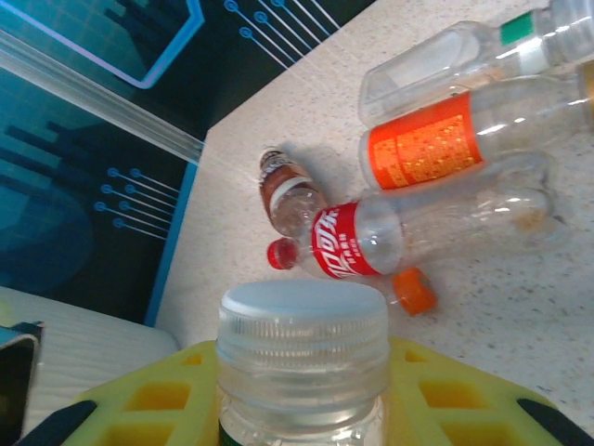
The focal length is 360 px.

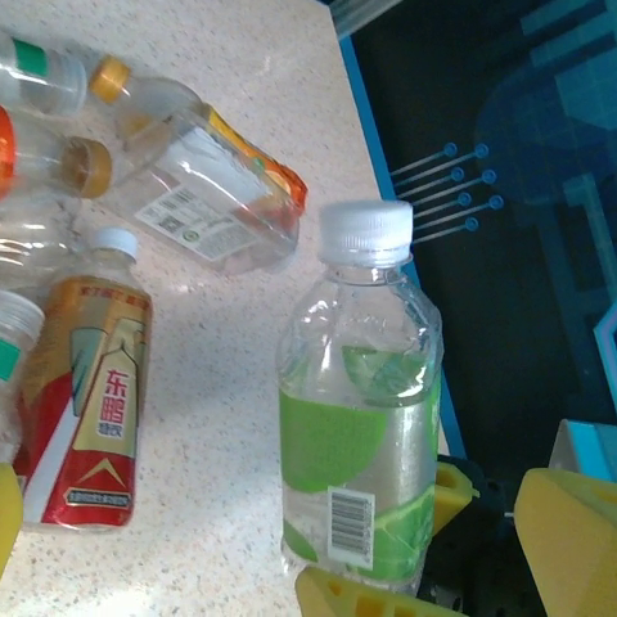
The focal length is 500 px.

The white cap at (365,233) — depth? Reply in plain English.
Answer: Maybe 6.5 in.
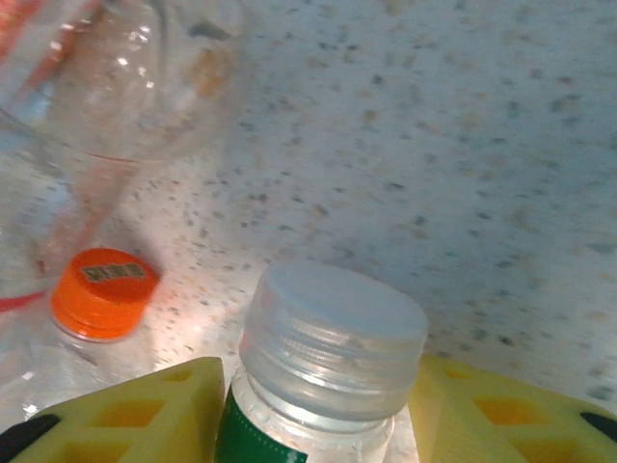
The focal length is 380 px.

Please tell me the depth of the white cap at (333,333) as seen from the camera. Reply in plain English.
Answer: About 2.9 in.
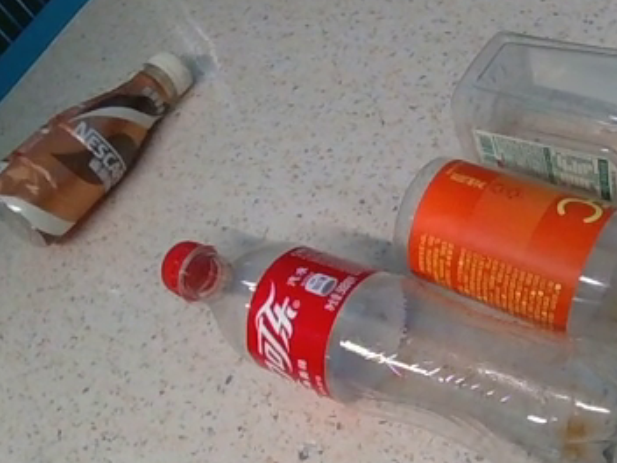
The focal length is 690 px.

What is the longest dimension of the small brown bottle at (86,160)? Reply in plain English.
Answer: Looks like 6.4 in.
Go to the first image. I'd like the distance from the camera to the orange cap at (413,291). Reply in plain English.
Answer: Roughly 9.4 in from the viewpoint.
